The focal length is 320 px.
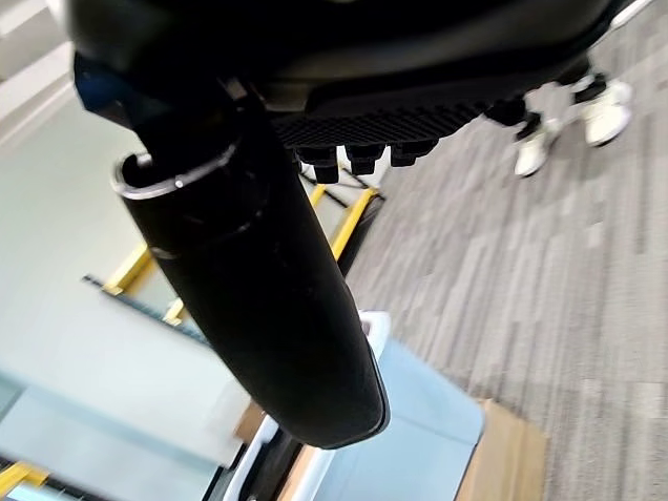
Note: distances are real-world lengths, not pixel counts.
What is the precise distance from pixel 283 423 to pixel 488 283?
120.4 cm

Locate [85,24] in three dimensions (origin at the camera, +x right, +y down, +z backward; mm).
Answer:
(-31, -28, -39)

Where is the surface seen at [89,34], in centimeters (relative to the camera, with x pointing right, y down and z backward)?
(-3.1, -2.7, -4.0)

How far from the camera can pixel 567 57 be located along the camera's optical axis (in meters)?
0.047

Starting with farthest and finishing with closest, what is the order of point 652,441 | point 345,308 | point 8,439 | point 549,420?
point 8,439 > point 549,420 > point 652,441 > point 345,308

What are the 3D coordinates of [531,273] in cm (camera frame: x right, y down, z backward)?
(61.8, 7.2, -98.8)

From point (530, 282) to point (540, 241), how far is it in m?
0.157

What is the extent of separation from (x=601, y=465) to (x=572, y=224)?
2.155 ft

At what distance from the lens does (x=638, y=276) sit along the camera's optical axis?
0.716 m

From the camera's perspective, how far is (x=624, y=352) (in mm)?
654

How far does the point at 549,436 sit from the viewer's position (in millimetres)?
683

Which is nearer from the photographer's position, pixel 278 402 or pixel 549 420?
pixel 278 402

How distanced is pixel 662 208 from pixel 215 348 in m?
1.078

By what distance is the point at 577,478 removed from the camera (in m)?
0.600

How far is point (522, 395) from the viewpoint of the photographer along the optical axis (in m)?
0.790

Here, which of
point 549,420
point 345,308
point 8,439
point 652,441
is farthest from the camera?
point 8,439

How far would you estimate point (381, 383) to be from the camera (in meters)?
0.087

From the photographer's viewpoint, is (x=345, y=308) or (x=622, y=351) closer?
(x=345, y=308)

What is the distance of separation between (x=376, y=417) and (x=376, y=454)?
1.601 ft

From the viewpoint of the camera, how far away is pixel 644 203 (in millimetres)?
804

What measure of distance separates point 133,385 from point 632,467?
2.574 m

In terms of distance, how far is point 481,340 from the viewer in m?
1.009

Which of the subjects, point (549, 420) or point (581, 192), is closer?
point (549, 420)
